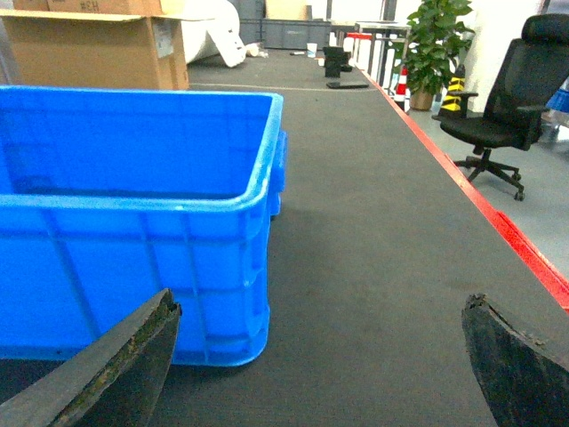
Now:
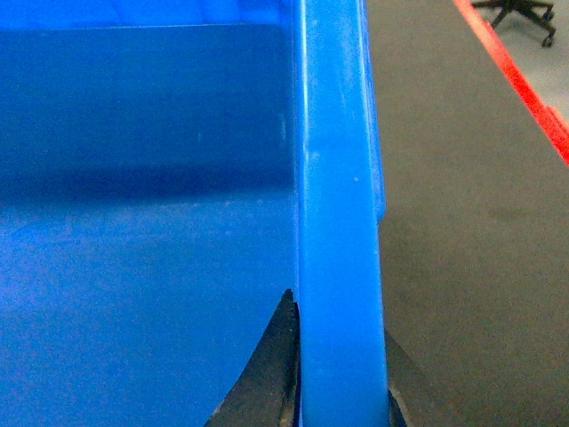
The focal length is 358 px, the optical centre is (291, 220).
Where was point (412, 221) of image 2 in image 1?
[370, 286]
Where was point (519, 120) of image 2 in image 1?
[473, 217]
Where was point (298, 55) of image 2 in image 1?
moved
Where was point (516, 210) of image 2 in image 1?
[470, 283]
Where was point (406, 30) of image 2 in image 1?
[378, 154]
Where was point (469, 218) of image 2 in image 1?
[425, 287]
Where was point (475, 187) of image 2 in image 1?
[431, 263]
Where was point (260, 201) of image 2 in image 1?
hidden
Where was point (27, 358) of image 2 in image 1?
out of view
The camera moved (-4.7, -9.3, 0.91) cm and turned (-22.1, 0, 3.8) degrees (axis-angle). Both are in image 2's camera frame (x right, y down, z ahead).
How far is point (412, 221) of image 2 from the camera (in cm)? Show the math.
Match in image 1: (370, 286)
Lens distortion: small
Without the rotation = (370, 286) rotated by (22.1, 0, -3.8) degrees = (370, 141)
Shift in y = 141 − 221 = -80 px
Pixels from centre = 141 − 220 = -79 px
Depth = (focal length × move down − pixels from centre × move ahead) / shift = (358 × (-9.3) − (-79) × 0.91) / (-80) = (-3329.4 − (-71.89)) / (-80) = -3257.51 / (-80) = 40.7 cm
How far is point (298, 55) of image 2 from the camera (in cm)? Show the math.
Match in image 1: it moved, so can't triangulate
Depth by eye ≈ 8.1 cm
